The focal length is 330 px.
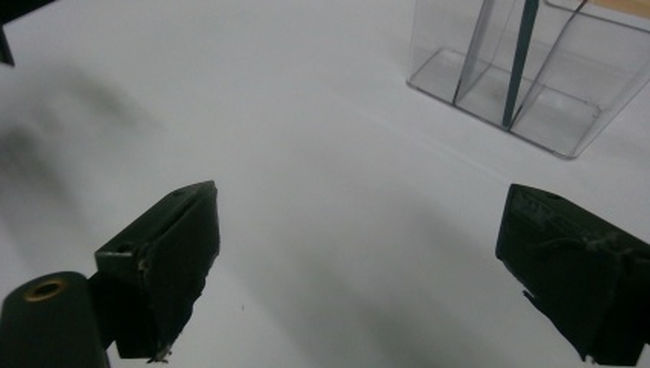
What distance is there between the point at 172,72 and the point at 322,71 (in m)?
0.135

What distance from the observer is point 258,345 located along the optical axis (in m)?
0.170

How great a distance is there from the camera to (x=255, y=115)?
258mm

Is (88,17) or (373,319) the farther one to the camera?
(88,17)

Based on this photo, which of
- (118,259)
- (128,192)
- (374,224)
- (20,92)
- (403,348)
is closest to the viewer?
(118,259)

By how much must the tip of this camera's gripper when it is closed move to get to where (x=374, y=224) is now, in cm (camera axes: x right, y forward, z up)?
(2.1, 8.7, -1.8)

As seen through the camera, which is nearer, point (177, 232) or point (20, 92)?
point (177, 232)

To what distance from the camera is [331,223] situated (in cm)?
20.3

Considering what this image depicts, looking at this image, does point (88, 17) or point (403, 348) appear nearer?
point (403, 348)

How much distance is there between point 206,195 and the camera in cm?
8.2

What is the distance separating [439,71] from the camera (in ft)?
0.757

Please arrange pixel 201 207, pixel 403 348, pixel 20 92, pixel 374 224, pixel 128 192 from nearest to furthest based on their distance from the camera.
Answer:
pixel 201 207
pixel 403 348
pixel 374 224
pixel 128 192
pixel 20 92

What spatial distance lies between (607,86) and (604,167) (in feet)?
0.209

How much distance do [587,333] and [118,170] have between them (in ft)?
0.885

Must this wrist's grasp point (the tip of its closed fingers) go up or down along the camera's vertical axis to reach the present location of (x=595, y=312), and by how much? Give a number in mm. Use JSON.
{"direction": "down", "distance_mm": 18}

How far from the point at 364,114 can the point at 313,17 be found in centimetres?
13.8

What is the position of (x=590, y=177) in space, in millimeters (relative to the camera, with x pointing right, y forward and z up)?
(163, 202, 4)

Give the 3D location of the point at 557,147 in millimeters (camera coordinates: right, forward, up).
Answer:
(147, 208, 22)

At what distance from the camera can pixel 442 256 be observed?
0.185 meters

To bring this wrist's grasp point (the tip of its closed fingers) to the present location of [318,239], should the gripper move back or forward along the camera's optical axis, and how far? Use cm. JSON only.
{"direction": "forward", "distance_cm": 8.5}

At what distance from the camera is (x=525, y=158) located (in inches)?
8.43

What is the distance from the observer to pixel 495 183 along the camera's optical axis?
0.207 meters

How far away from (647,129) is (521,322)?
6.42 inches

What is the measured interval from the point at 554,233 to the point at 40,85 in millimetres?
401

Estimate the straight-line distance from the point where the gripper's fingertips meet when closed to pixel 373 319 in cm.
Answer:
8.8

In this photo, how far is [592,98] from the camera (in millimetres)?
174

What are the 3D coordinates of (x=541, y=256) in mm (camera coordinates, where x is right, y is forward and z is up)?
(50, 76, -17)
